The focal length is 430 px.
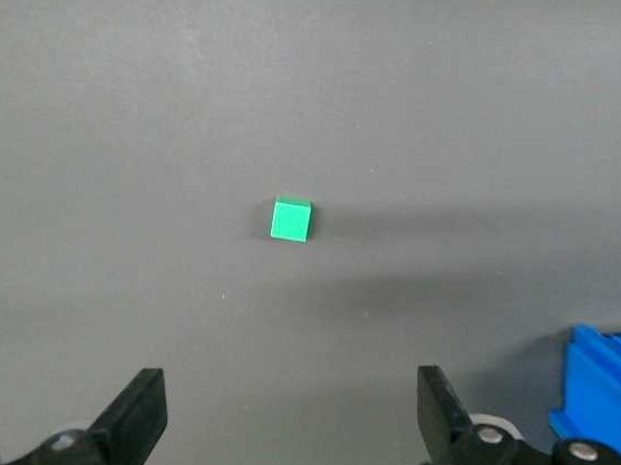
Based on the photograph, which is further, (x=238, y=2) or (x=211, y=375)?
(x=211, y=375)

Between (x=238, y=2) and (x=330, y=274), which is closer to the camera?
(x=238, y=2)

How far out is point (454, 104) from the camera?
16.87 inches

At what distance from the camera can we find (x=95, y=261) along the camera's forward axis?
1.516 ft

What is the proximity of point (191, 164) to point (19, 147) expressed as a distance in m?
0.17

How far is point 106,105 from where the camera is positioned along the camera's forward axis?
0.42 m

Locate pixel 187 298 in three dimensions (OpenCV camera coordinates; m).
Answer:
(-0.134, 0.072, 0.474)

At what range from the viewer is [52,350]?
48.7 cm

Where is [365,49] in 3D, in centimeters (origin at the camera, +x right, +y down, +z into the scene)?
(5.3, -17.7, 41.5)

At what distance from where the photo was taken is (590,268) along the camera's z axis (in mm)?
474

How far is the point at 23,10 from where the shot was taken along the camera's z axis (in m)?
0.40

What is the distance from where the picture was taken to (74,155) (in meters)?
0.43

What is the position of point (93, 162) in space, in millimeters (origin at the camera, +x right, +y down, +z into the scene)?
(-218, -71, 436)

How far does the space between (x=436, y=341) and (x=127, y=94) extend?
0.42 meters

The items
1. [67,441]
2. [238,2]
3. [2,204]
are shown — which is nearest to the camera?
[67,441]

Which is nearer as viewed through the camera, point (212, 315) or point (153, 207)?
point (153, 207)

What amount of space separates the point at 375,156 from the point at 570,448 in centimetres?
36.6

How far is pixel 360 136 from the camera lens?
0.43 metres

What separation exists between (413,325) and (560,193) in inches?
8.38

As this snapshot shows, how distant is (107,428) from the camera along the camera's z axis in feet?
0.38

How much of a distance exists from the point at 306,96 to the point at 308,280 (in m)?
0.19

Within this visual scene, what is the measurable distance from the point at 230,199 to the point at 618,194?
415 mm

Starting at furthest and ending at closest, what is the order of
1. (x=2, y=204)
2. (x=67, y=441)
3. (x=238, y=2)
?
(x=2, y=204), (x=238, y=2), (x=67, y=441)
